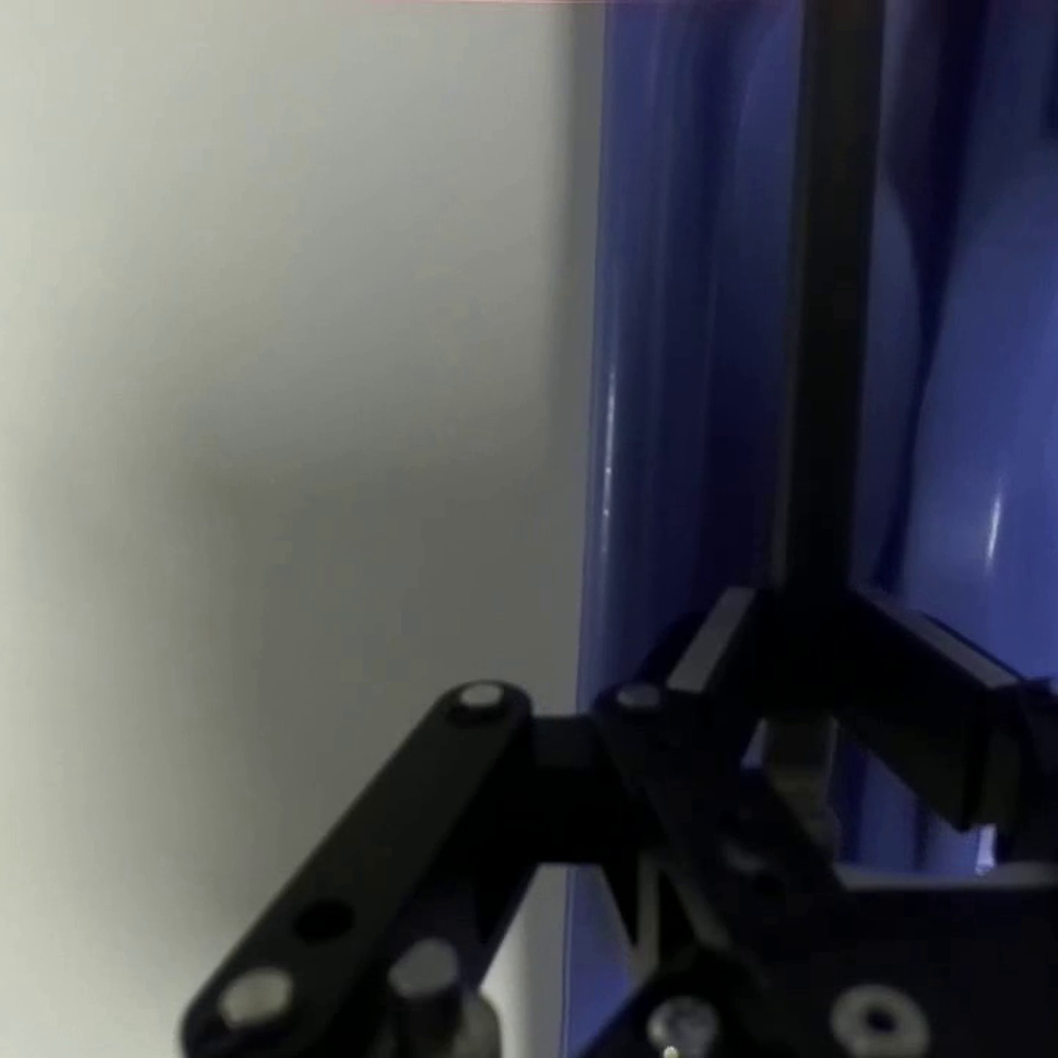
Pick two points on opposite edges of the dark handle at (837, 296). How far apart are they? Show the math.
Actual size ≈ 1.1 cm
Opposite edges: (791, 294), (867, 298)
Apparent size = √((867 − 791)² + (298 − 294)²) = 76 px
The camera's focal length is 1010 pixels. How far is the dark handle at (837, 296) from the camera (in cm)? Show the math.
Distance from the camera = focal length × actual size ÷ apparent size = 1010 × 1.1 ÷ 76 = 14.6 cm
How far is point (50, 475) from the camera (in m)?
0.238
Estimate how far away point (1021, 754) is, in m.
0.118
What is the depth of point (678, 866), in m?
0.091
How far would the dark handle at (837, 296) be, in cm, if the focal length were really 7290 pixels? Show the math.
Distance from the camera = focal length × actual size ÷ apparent size = 7290 × 1.1 ÷ 76 = 105.5 cm
